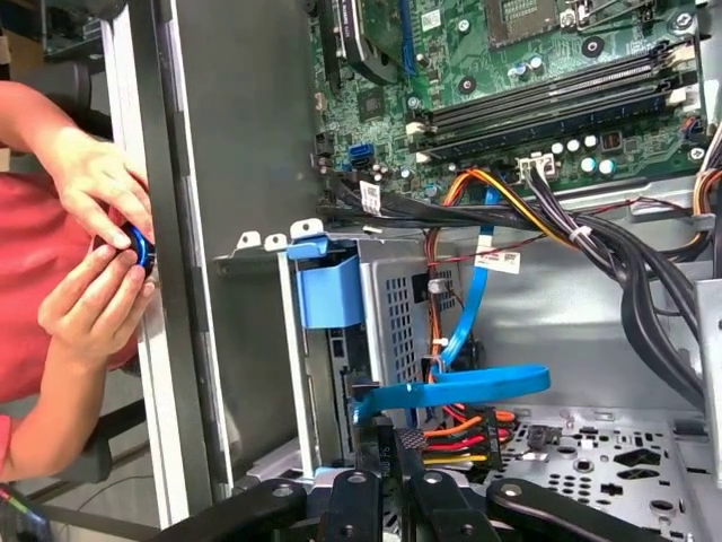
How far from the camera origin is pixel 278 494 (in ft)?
0.358

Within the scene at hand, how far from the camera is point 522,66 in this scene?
27.4 cm

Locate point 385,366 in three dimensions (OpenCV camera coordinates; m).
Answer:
(0.012, 0.041, 0.205)

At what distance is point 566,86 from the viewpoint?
0.264m

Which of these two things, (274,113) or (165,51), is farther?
(274,113)

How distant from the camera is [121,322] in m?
0.441

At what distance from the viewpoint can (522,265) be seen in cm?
30.5

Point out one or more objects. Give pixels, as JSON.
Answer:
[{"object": "flat blue cable", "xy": [452, 388]}]

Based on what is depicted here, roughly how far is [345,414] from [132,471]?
4.753ft

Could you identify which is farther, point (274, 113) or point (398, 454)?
point (274, 113)

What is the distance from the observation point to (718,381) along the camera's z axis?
0.126m

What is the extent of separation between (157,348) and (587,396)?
43.2 cm

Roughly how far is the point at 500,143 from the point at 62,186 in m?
0.442

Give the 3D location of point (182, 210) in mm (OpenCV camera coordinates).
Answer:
(-86, -32, 217)

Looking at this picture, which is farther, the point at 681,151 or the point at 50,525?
the point at 50,525

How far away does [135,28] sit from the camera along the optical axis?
219 millimetres

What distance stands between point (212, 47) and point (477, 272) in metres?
0.193

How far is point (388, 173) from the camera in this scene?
323 mm
